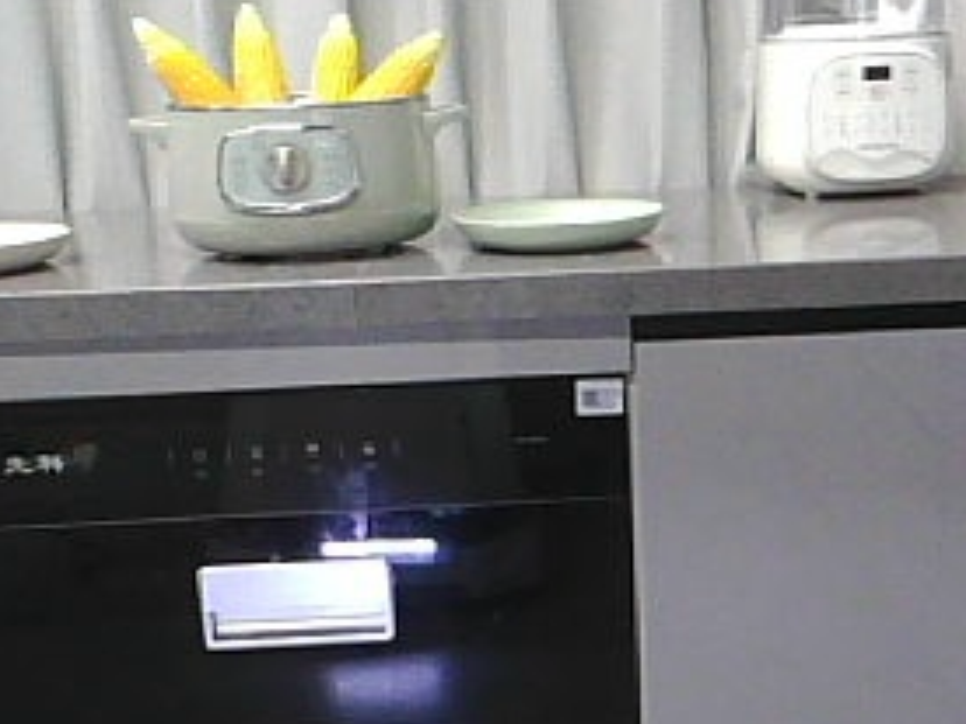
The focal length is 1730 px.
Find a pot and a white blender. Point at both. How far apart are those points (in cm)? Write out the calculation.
Pot: pixel (302, 176), depth: about 148.1 cm
White blender: pixel (855, 54), depth: about 181.5 cm
Offset in the image plane: about 54.6 cm
Depth offset = 181.5 - 148.1 = 33.4 cm
Distance = sqrt(offset in the image plane^2 + depth offset^2) = sqrt(54.6^2 + 33.4^2) = 64.0 cm
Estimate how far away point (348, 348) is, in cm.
144.5
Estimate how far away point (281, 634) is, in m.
1.508
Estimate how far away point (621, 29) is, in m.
2.016
